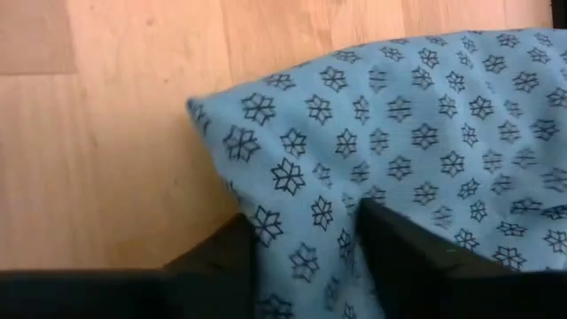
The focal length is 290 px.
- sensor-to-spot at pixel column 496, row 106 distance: 11.9 cm
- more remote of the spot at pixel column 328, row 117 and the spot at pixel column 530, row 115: the spot at pixel column 530, row 115
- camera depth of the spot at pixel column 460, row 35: 12.0 cm
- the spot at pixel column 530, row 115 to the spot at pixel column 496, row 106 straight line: 1.9 cm
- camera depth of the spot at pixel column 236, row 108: 7.8 cm
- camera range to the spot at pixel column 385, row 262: 8.0 cm
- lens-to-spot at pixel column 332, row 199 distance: 8.3 cm
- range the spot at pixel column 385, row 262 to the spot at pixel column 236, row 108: 6.0 cm
